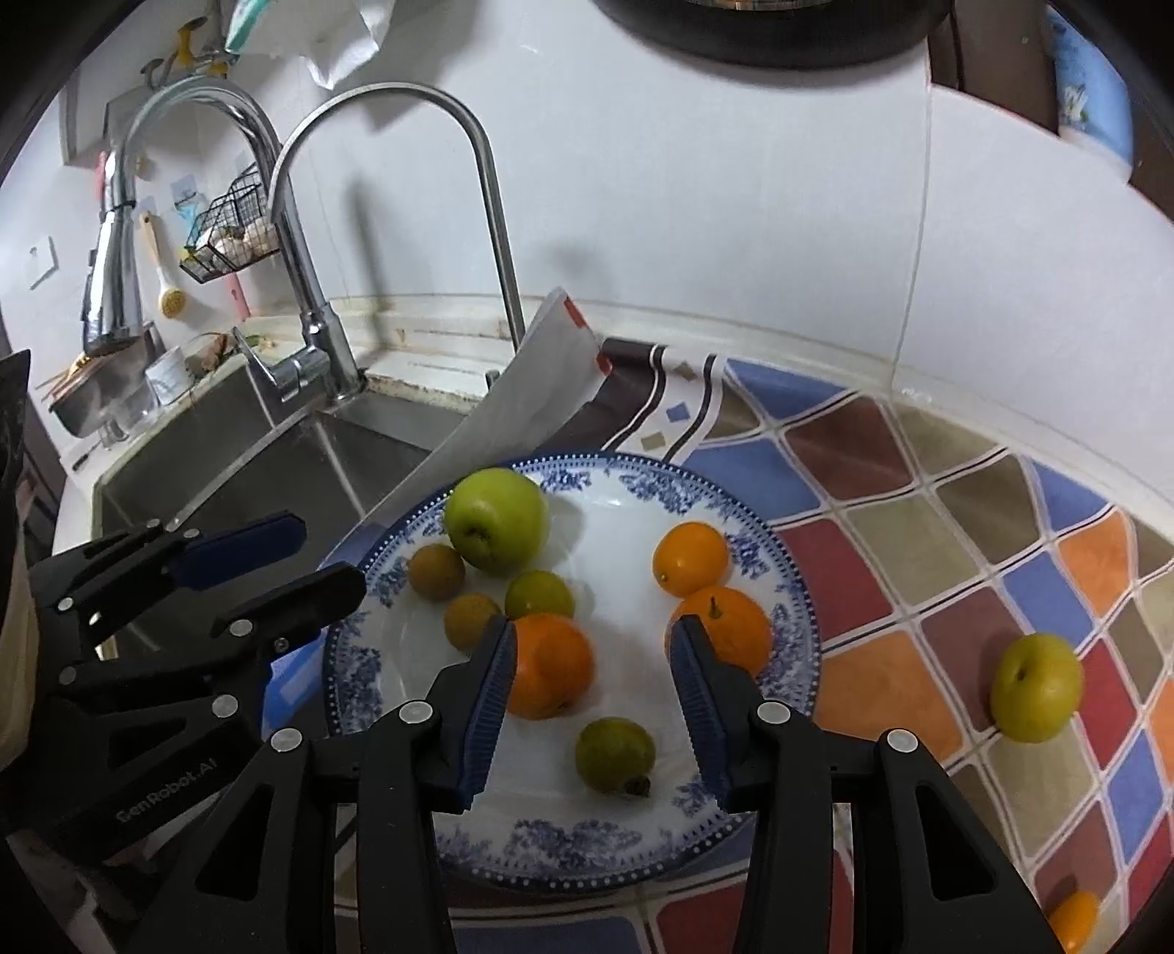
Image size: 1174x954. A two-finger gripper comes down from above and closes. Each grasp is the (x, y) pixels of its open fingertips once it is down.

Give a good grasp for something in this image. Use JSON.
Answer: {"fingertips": [[547, 772], [684, 744]]}

